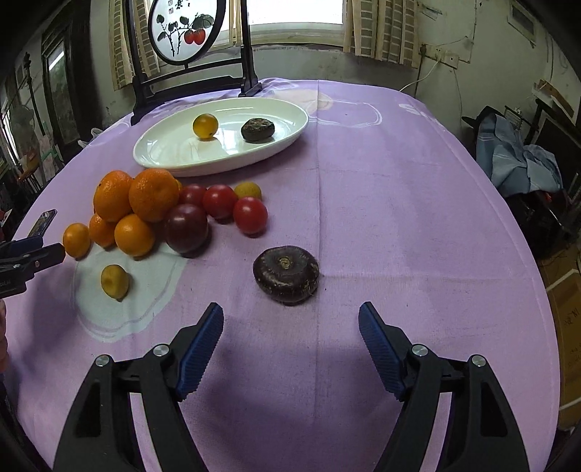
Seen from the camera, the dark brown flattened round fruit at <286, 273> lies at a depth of 0.135 m.
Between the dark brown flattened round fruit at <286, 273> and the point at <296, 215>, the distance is 0.071 m.
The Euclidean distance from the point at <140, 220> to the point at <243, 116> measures 0.276 m.
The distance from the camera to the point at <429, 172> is 0.232 m.
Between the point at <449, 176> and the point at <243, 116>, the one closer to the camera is the point at <449, 176>.
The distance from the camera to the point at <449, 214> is 0.187 m.
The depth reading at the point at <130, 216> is 0.150 m.
